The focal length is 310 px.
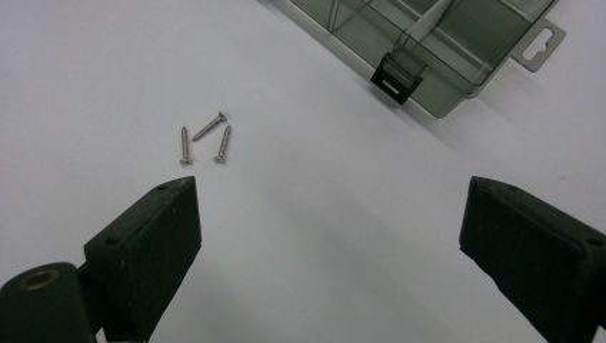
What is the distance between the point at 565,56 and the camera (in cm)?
22.8

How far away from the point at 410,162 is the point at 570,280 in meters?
0.133

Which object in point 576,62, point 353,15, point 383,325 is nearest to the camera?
point 383,325

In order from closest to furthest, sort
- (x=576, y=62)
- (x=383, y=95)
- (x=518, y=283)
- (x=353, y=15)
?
(x=518, y=283) < (x=353, y=15) < (x=383, y=95) < (x=576, y=62)

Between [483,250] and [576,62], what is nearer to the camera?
[483,250]

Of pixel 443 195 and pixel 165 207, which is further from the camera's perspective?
pixel 443 195

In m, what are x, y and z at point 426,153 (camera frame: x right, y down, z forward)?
(0.077, -0.011, 0.193)

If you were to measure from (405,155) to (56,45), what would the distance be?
230mm

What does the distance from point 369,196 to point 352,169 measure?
0.062 ft

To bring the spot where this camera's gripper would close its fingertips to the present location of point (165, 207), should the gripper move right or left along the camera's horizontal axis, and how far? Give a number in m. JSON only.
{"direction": "left", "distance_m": 0.042}

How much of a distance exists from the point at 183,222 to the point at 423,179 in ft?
0.483

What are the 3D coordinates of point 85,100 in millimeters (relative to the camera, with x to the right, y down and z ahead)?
(-131, -42, 186)

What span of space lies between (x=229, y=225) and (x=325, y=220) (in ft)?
0.173

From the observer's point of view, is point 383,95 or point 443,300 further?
point 383,95

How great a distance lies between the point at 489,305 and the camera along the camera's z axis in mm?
167

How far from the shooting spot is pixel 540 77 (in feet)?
0.722

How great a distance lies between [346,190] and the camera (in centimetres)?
18.1

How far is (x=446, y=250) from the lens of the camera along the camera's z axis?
0.175 meters

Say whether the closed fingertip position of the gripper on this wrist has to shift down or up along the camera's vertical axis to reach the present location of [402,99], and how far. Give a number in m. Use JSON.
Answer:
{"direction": "up", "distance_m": 0.051}

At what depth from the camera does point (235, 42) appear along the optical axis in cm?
20.8

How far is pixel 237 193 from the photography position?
6.91 inches

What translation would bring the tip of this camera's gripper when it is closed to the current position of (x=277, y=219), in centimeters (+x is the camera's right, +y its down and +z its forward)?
(-2.2, 2.0, 6.0)

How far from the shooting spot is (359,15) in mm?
181

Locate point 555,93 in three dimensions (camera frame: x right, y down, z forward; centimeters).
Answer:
(17.8, -5.4, 21.6)

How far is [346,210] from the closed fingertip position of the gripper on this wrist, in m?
0.069

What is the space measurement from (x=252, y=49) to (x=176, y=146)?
3.24 inches

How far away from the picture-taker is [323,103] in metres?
0.198
